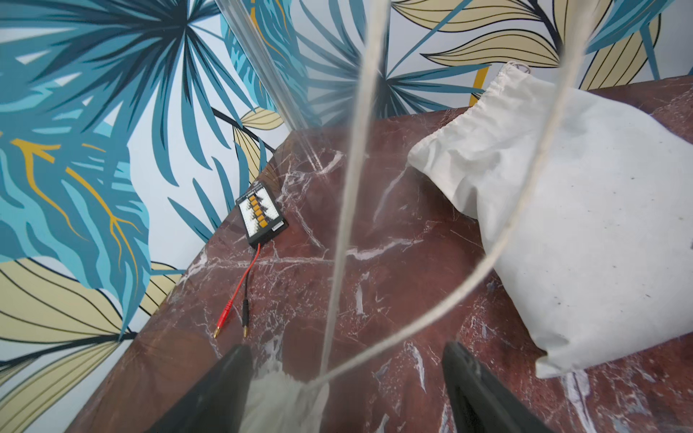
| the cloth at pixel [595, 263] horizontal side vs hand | right |
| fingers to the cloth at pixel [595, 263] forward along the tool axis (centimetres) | 6.8 |
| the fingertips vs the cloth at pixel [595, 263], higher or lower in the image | lower |
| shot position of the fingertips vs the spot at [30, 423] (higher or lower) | higher |
